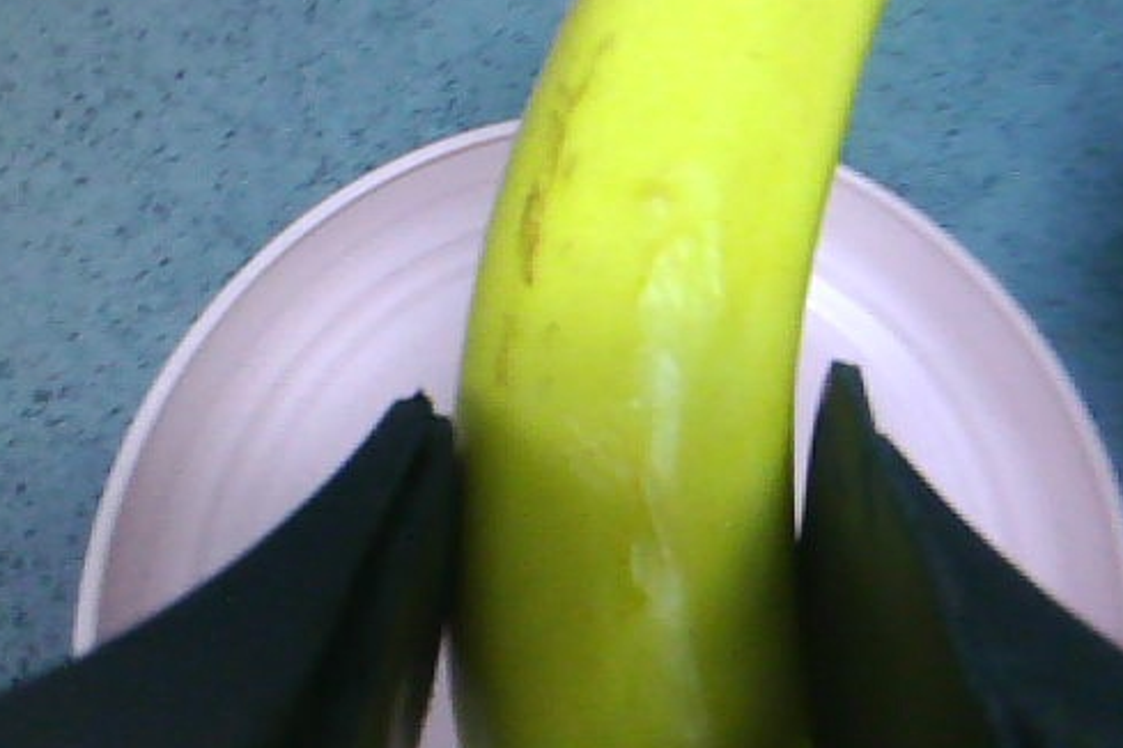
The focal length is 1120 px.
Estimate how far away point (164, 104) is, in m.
0.259
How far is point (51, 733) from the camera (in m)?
0.064
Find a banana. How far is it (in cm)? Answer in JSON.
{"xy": [630, 694], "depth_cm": 10.6}
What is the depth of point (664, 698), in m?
0.106
